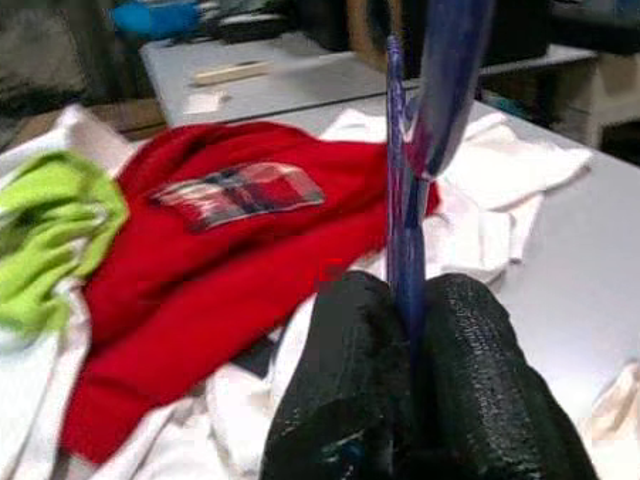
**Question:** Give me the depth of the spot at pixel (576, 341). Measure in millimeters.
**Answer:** 322 millimeters

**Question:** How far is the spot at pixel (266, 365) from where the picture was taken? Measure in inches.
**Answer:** 11.3 inches

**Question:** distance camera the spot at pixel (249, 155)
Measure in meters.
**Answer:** 0.448 meters

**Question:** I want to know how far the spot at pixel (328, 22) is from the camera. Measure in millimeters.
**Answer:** 1045 millimeters

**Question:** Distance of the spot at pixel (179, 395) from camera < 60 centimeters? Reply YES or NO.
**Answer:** YES

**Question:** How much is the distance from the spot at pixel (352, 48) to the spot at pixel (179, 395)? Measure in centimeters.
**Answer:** 90.5 centimeters

